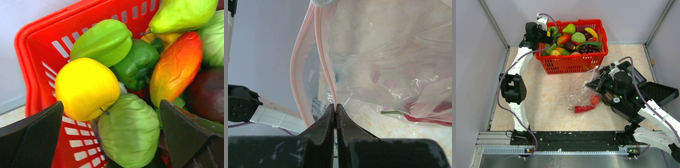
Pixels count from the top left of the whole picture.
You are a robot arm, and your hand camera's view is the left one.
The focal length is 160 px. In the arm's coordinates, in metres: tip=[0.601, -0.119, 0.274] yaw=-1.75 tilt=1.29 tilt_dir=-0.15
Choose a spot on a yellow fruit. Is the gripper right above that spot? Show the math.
Yellow fruit: pixel (86, 89)
Where the gripper would land: (116, 115)
Gap right in the picture ≈ -0.030 m
Gap up in the picture ≈ 0.021 m
Picture right, in the arm's axes = (cos(yaw), sin(yaw)) = (cos(-1.75), sin(-1.75)) = (-0.178, -0.984)
Picture up, in the arm's axes = (-sin(yaw), cos(yaw)) = (0.984, -0.178)
Move = gap right × picture right + gap up × picture up = -0.030 × (-0.178, -0.984) + 0.021 × (0.984, -0.178) = (0.026, 0.026) m
New position = tip + move = (0.601, -0.119) + (0.026, 0.026) = (0.627, -0.093) m
Length of the move = √(0.026² + 0.026²) = 0.037 m
Lined up (within 0.02 m)? 0.037 ≥ 0.02, so no
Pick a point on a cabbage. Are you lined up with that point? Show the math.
Cabbage: pixel (128, 131)
Where the gripper would land: (116, 115)
Gap right in the picture ≈ 0.015 m
Gap up in the picture ≈ -0.019 m
Picture right, in the arm's axes = (cos(yaw), sin(yaw)) = (cos(-1.75), sin(-1.75)) = (-0.178, -0.984)
Picture up, in the arm's axes = (-sin(yaw), cos(yaw)) = (0.984, -0.178)
Move = gap right × picture right + gap up × picture up = 0.015 × (-0.178, -0.984) + (-0.019) × (0.984, -0.178) = (-0.021, -0.011) m
New position = tip + move = (0.601, -0.119) + (-0.021, -0.011) = (0.580, -0.130) m
Length of the move = √((-0.021)² + (-0.011)²) = 0.024 m
Lined up (within 0.02 m)? 0.024 ≥ 0.02, so no
